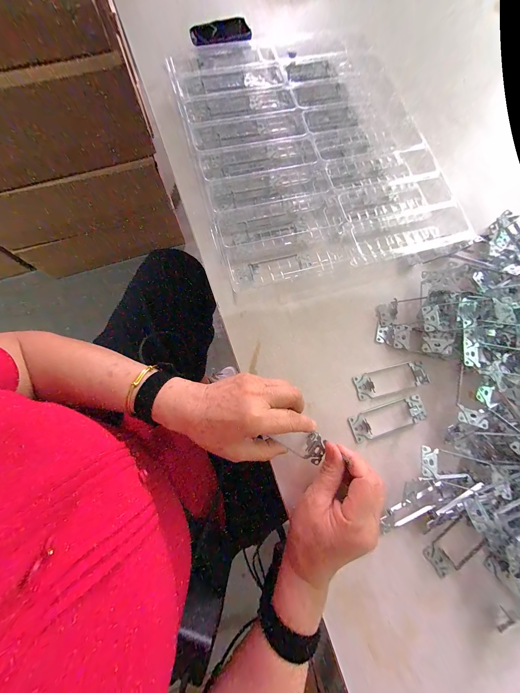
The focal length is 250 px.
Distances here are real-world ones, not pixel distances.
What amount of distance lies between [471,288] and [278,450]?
0.33m

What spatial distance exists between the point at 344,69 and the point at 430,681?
86.3 cm

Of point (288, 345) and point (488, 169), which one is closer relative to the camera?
point (288, 345)

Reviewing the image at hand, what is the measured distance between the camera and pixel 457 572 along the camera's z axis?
0.29 meters

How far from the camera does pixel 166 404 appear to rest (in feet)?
0.86

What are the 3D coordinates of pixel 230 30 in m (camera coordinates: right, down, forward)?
(-0.057, -0.598, 0.464)

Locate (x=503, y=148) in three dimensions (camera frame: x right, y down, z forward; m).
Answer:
(0.482, -0.391, 0.487)

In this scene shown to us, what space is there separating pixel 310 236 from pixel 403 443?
1.014 feet

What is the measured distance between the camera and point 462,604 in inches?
11.10

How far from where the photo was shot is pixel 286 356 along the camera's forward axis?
0.35 metres

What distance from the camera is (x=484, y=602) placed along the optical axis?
282 millimetres

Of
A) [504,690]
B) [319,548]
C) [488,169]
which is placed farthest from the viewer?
[488,169]

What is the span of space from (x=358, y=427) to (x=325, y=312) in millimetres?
166

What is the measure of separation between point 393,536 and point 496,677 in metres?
0.16

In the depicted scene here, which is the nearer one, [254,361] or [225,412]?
[225,412]

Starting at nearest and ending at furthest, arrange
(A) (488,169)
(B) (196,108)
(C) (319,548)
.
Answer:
1. (C) (319,548)
2. (B) (196,108)
3. (A) (488,169)

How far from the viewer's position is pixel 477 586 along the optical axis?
284 mm

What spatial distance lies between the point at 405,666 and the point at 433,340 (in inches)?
14.61

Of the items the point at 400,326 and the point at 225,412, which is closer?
the point at 225,412

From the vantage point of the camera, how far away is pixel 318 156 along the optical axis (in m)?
0.35

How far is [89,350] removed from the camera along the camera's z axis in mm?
292

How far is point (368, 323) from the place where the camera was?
0.36 meters

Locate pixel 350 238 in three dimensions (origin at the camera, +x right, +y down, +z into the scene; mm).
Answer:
(132, -157, 356)
